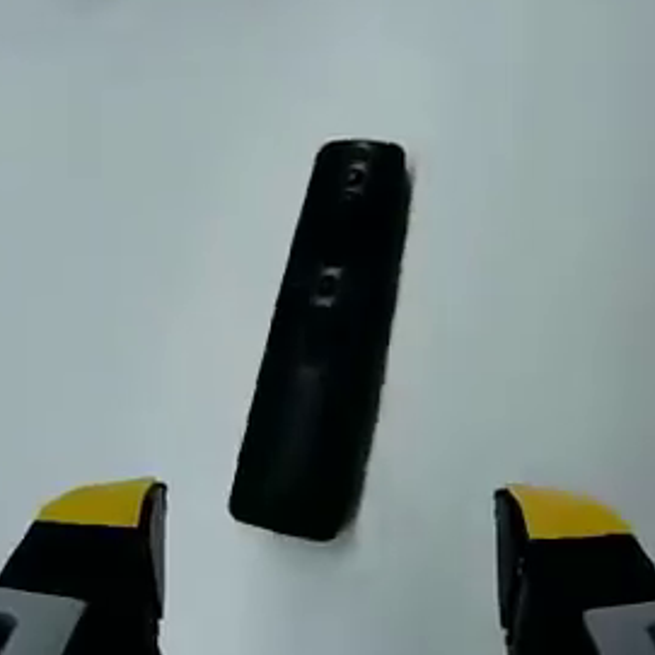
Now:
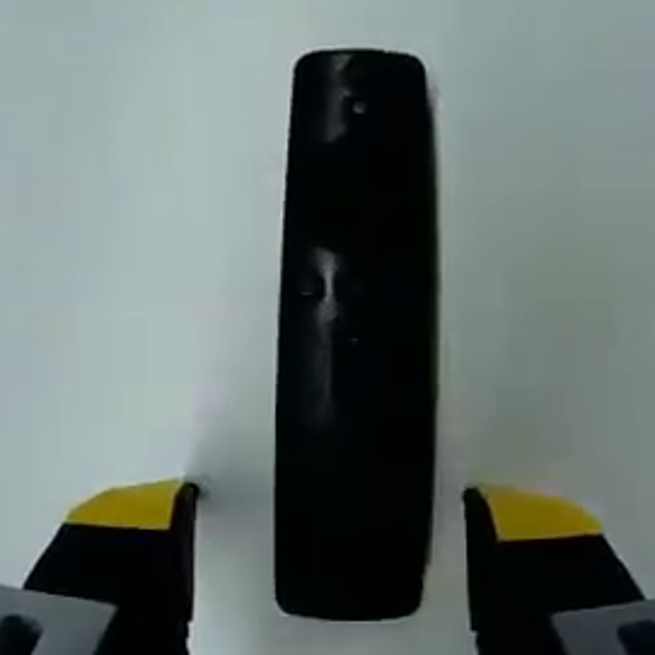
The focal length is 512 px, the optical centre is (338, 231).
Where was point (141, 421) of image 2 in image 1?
[176, 374]
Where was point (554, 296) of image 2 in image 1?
[502, 319]
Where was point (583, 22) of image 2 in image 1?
[560, 117]
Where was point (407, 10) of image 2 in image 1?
[418, 113]
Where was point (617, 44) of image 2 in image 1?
[589, 133]
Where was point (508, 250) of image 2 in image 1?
[467, 281]
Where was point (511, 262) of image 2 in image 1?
[468, 290]
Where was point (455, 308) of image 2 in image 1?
[418, 319]
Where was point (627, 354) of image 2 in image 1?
[567, 373]
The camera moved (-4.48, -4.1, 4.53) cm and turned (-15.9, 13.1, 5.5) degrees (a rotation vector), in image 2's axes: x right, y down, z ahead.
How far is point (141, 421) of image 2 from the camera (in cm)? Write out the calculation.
Same point in image 1: (176, 374)
Lens distortion: too large to triangulate
Estimated depth ≈ 12.9 cm
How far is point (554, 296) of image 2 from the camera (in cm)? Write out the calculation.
Same point in image 1: (502, 319)
Lens distortion: too large to triangulate
Estimated depth ≈ 13.7 cm
